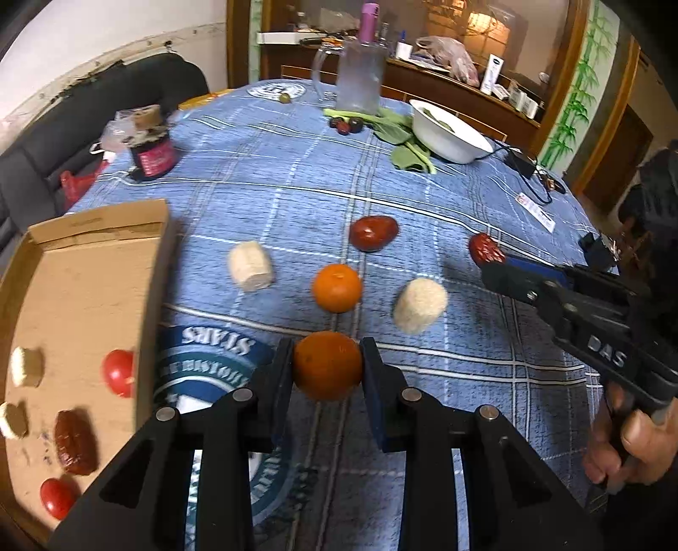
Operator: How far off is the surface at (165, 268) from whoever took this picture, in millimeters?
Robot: 172
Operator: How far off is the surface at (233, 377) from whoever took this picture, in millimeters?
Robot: 147
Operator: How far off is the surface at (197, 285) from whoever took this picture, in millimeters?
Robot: 181
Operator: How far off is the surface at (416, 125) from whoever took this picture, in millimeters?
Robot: 331
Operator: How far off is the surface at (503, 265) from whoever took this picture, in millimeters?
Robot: 127
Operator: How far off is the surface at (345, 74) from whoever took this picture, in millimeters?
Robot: 334
